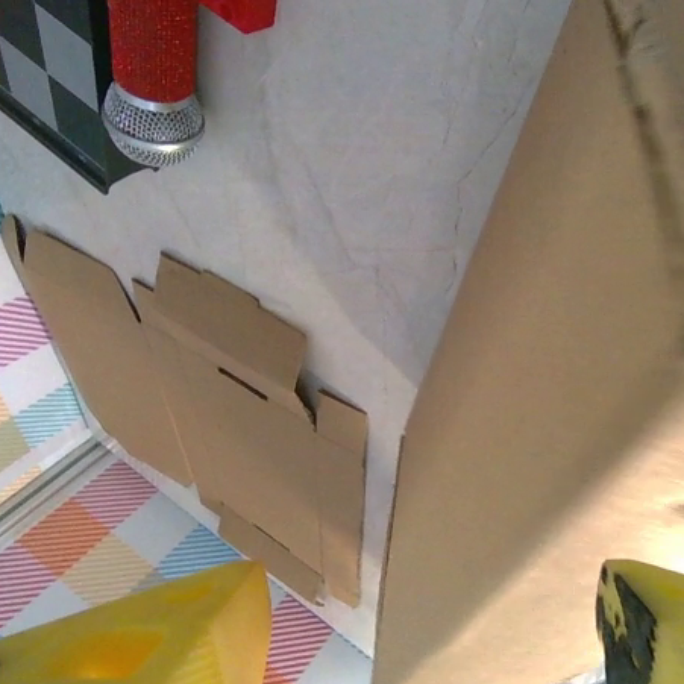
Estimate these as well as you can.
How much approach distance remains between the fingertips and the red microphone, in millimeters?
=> 262
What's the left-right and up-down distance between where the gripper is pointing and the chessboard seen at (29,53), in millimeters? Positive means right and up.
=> (-224, 83)
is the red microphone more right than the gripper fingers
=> no
